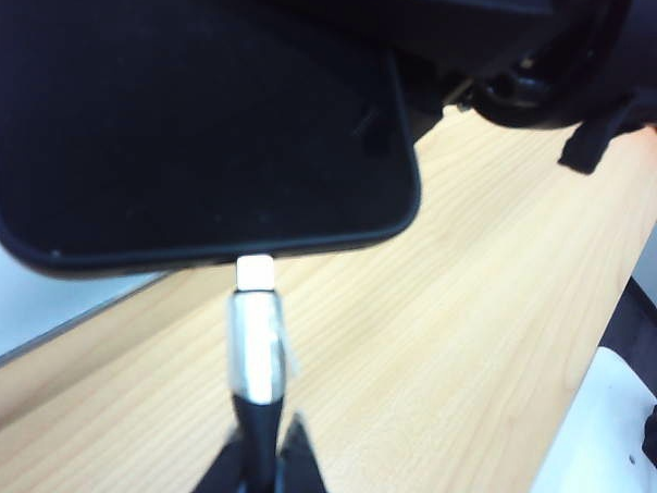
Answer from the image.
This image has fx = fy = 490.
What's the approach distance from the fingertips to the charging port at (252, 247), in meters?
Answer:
0.010 m.
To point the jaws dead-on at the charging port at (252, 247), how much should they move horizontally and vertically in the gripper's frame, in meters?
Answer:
Left by 0.002 m, up by 0.035 m.
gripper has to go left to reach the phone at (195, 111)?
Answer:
Yes.
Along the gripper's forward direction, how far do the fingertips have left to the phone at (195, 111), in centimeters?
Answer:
2.5 cm.
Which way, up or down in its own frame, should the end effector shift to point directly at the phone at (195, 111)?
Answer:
Up.
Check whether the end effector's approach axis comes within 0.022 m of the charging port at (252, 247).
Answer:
No.
